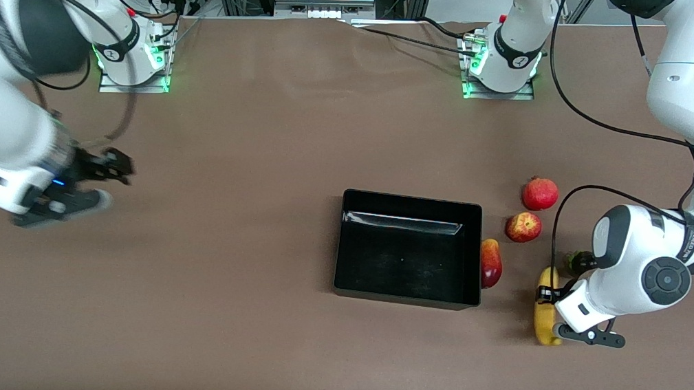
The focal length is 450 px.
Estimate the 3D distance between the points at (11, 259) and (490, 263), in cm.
115.1
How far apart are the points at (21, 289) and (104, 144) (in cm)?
42.4
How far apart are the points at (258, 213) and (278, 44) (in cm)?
52.3
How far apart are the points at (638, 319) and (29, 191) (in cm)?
124.8
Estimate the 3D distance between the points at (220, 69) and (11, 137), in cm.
89.9
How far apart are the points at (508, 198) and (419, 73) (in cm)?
43.5
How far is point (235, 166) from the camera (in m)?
1.184
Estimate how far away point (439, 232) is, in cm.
111.6
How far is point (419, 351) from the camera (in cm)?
102.9
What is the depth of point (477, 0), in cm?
224.5
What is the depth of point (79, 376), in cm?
100.6
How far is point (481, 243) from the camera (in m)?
1.055
